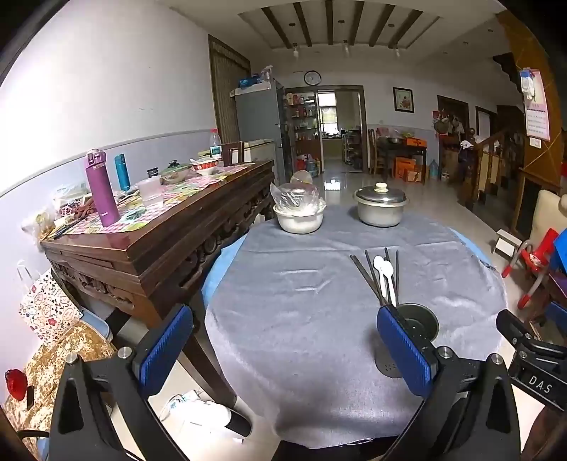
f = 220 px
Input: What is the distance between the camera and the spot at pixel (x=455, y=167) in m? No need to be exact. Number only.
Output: 3.4
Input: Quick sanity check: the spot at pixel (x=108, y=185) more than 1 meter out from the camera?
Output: No
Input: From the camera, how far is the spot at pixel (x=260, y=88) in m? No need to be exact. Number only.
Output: 2.5
